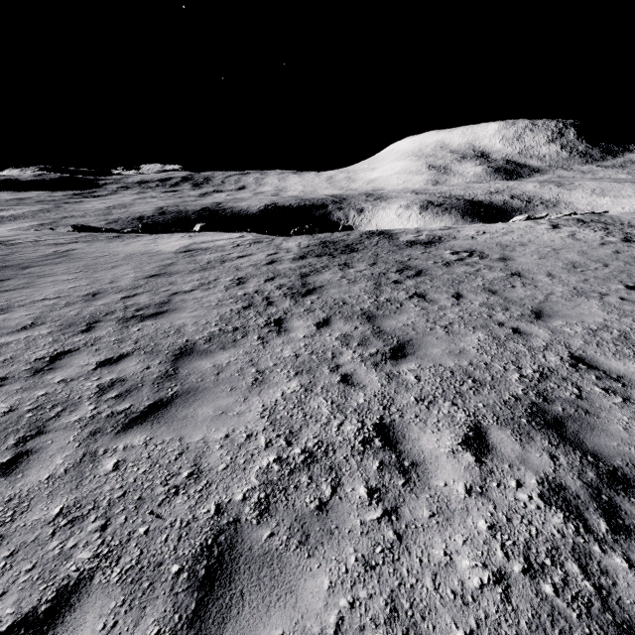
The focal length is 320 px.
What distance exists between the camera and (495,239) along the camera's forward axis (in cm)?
1638

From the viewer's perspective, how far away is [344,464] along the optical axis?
3432mm

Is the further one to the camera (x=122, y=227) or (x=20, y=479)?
(x=122, y=227)

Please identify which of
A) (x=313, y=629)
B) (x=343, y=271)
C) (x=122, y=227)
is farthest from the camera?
(x=122, y=227)

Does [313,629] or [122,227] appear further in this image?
[122,227]

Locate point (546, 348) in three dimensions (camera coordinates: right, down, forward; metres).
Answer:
(4.27, 0.58, 5.93)

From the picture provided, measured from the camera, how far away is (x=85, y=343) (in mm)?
6211

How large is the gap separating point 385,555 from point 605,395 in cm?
424

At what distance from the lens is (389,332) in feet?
22.1

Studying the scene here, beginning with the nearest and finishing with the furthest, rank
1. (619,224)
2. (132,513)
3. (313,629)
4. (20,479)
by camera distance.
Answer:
(313,629), (132,513), (20,479), (619,224)

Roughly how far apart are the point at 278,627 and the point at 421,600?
101cm

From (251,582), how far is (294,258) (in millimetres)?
12029

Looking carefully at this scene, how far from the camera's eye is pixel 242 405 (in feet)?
14.7

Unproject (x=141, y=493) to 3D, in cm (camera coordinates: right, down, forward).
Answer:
(-171, 171, 308)

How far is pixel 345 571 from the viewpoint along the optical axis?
2436 mm

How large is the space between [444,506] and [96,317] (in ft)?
26.9

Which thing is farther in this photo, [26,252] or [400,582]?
[26,252]

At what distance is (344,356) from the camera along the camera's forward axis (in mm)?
5820

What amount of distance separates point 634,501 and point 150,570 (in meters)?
4.30

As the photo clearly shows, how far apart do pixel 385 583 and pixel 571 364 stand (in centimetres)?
500

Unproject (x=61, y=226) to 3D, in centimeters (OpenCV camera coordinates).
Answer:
(-6311, -2234, 7812)

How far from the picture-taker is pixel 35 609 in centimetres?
219

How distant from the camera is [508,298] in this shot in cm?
853
